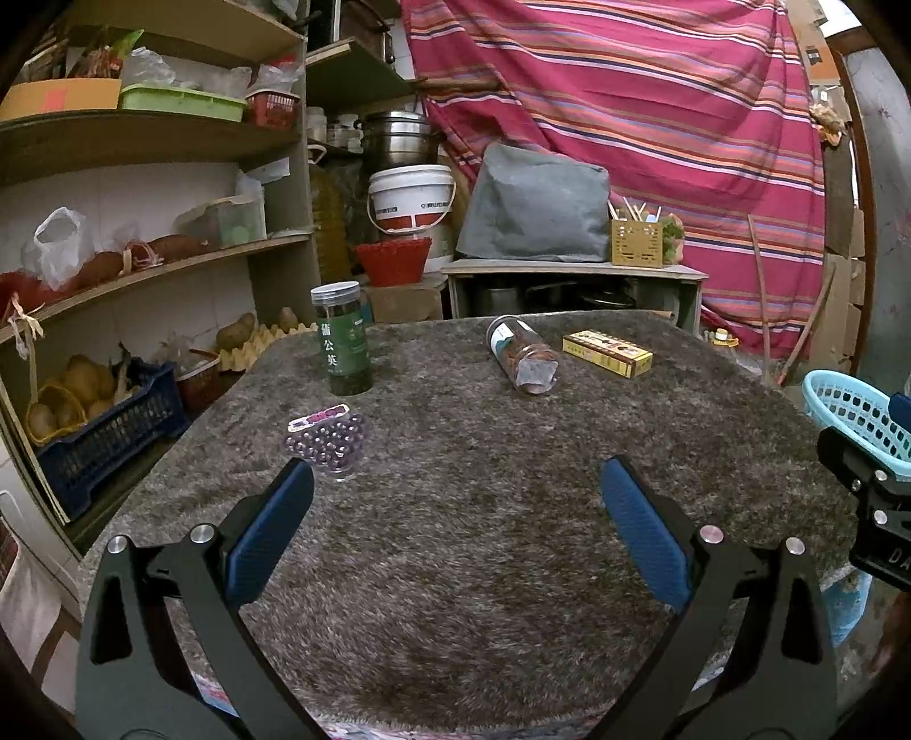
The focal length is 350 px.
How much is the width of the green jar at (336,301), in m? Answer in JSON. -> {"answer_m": 0.054}
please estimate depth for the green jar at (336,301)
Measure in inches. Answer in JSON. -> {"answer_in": 14.6}
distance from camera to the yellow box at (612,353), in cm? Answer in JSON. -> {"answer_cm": 40.0}
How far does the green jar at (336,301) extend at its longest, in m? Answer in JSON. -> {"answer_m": 0.133}
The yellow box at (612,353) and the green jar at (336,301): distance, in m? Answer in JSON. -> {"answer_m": 0.329}
